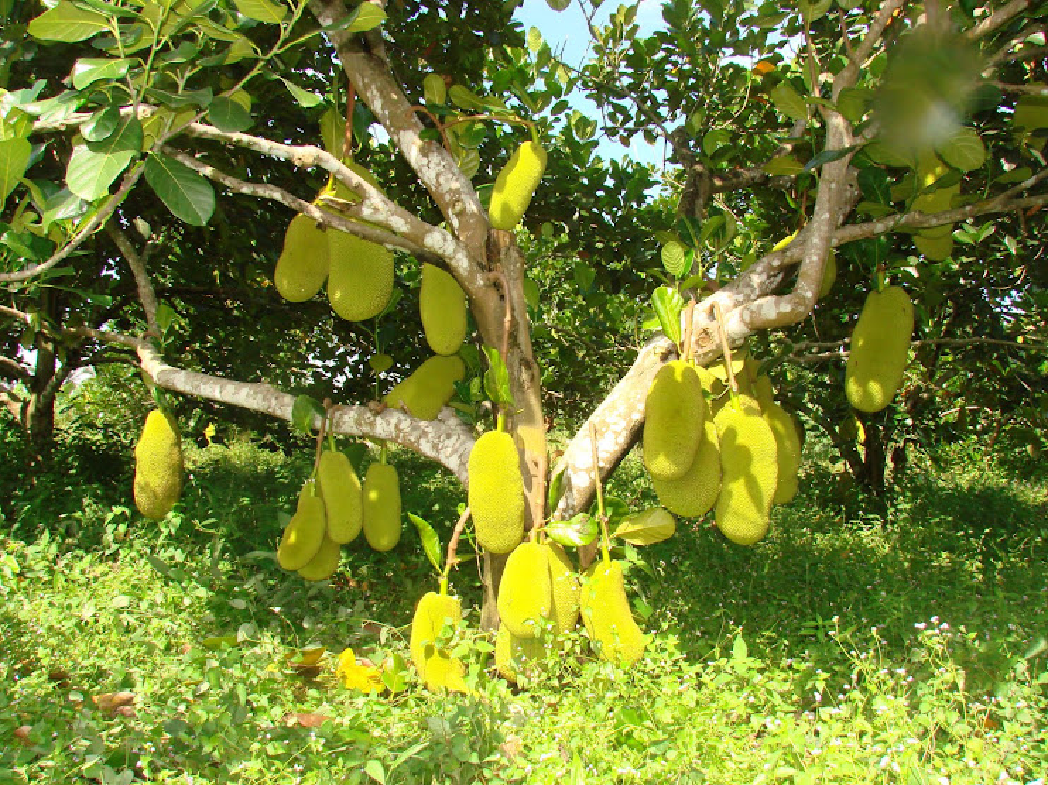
Any idea how far the green jackfruit seen at (745, 472) is from the green leaf seen at (181, 189)? Reply in plain English.
Answer:
The vector from the green jackfruit seen at (745, 472) to the green leaf seen at (181, 189) has a length of 1.52 metres.
Need the closer of the green leaf seen at (181, 189) and the cluster of jackfruit seen at (721, 446) to the camera. Reply in plain English.
Answer:
The nearer to the camera, of the green leaf seen at (181, 189) and the cluster of jackfruit seen at (721, 446), is the green leaf.
Depth to the green jackfruit seen at (745, 472), please. Reply in plain English.
Answer:
In this image, the depth of the green jackfruit seen at (745, 472) is roughly 2.78 metres.
is pixel (987, 658) further away than 6 metres from cam
True or false?
Answer:
False
Pixel (194, 208) or pixel (925, 61), farther from camera? Reply in plain English.
Answer:
Comparing pixel (925, 61) and pixel (194, 208), the more distant object is pixel (194, 208).
Estimate how far from the lens pixel (374, 209) is. Reply in plain English.
Answer:
Pixel (374, 209) is at a depth of 2.88 metres.
What's the as-the-crow-flies distance from the cluster of jackfruit seen at (721, 446) to pixel (987, 658)? Reply in plain English.
Answer:
Pixel (987, 658) lies at a distance from the cluster of jackfruit seen at (721, 446) of about 1.02 metres.
